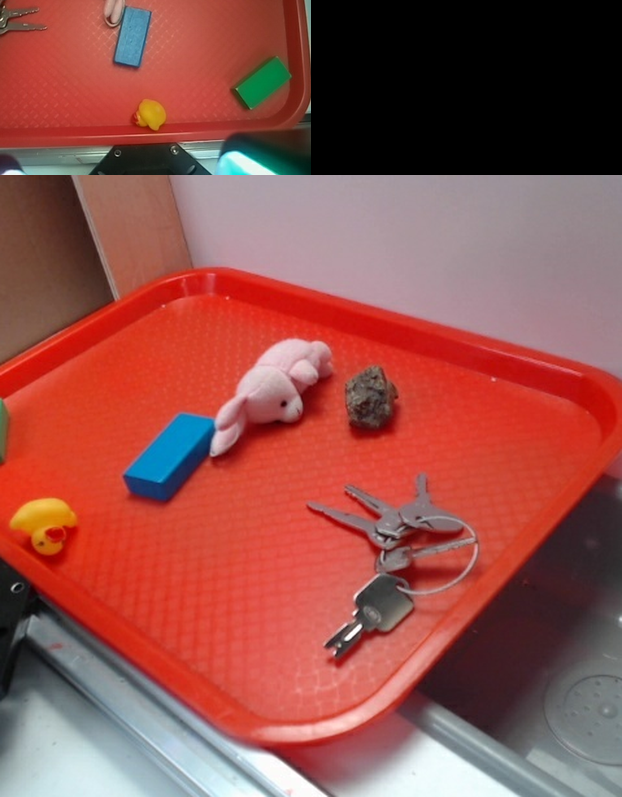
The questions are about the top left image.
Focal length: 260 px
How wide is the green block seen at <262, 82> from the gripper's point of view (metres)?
Roughly 0.032 metres.
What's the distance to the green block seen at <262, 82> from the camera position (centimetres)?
Depth: 27.2 centimetres.
